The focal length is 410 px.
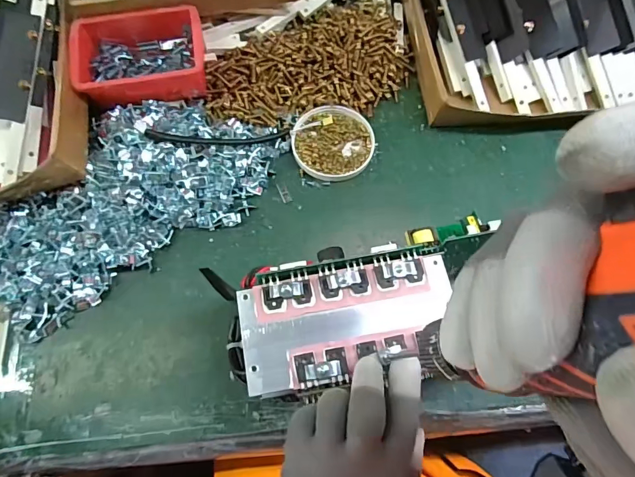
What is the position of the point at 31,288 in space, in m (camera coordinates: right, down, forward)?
(-0.301, 0.052, 0.431)

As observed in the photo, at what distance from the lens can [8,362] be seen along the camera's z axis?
41.6 centimetres

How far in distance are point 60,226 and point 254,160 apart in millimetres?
220

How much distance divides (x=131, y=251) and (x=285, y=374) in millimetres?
239

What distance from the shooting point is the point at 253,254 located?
0.458 meters

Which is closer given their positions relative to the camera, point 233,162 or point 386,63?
point 233,162

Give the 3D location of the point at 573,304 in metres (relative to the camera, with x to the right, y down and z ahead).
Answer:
(0.064, 0.016, 0.102)

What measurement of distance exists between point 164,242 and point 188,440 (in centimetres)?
20.4

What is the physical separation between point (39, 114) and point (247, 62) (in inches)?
9.70

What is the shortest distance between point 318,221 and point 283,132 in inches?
4.81

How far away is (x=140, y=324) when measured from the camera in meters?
0.428

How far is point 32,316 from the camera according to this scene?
1.399 ft

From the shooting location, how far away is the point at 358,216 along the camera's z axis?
1.548ft

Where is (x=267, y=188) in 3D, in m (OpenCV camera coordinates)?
(-0.059, -0.059, 0.482)

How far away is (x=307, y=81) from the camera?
20.39 inches

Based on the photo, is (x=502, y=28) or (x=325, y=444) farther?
(x=502, y=28)

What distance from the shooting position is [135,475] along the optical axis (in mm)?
810

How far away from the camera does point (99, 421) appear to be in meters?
0.400

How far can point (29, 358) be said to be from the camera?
41.8 cm

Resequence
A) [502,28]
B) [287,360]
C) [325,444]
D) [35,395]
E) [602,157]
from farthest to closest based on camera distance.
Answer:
[502,28] → [35,395] → [287,360] → [325,444] → [602,157]

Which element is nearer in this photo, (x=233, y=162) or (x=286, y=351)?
(x=286, y=351)

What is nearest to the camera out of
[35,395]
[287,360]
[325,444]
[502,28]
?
[325,444]

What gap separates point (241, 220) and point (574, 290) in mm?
396
